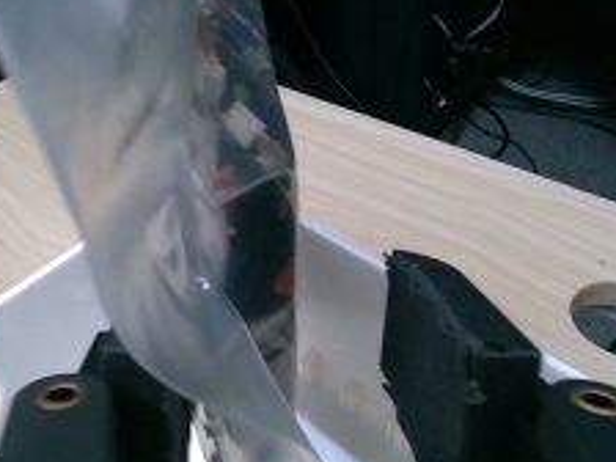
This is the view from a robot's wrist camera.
Let me know the depth of the spot at pixel x=606, y=166. Reply in plain English.
Somewhere near 58.2 inches.
What depth would a depth sensor at the camera report for the spot at pixel x=59, y=314? Reply in plain English.
9.1 inches.
how far is the spot at pixel x=59, y=314 from the spot at pixel x=611, y=430 in real life
Reply in plain English.
They're about 8.3 inches apart.
Need to know the nearer one: the spot at pixel x=364, y=317 or the spot at pixel x=490, y=147. Reply in plain English.
Pretty sure it's the spot at pixel x=364, y=317.
what depth is the spot at pixel x=438, y=37 at
Reply in plain English.
I'd say 56.5 inches.
